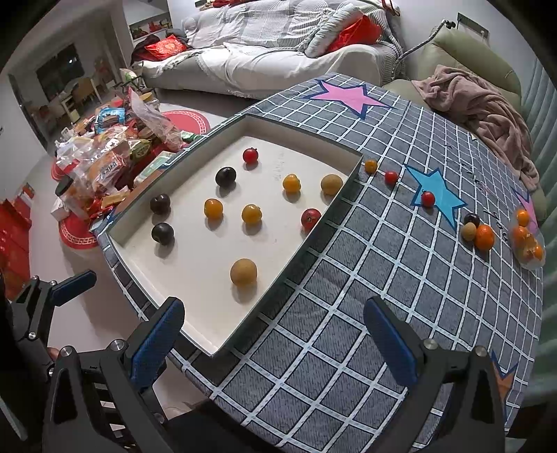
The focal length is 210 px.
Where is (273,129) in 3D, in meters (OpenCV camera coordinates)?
(0.001, -0.172, 0.310)

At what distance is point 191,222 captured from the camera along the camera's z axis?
0.814 feet

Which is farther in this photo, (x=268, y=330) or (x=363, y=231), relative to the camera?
(x=363, y=231)

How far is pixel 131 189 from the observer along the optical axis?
0.520m

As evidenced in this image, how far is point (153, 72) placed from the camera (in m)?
1.493

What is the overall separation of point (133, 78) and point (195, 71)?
0.974 meters

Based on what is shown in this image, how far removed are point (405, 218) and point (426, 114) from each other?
42.8 cm

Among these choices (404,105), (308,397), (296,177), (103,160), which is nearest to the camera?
(308,397)

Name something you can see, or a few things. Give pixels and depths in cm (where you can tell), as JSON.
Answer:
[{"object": "plum", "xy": [472, 220]}, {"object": "tangerine", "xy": [485, 237]}, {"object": "grid-patterned table", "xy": [348, 314], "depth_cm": 18.9}, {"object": "white tray", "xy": [195, 324], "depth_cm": 19.0}, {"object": "pink blanket", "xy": [480, 101]}]

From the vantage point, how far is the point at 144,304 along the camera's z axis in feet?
0.654

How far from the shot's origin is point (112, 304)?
0.755 metres

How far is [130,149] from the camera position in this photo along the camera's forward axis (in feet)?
1.640

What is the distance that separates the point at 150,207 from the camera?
9.74 inches

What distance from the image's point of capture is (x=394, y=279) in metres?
0.203

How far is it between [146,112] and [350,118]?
608 mm

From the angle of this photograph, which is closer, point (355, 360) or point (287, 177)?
point (355, 360)

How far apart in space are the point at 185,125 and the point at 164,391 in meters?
1.094

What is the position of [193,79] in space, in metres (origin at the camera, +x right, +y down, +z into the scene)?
(-0.677, -1.339, 1.347)
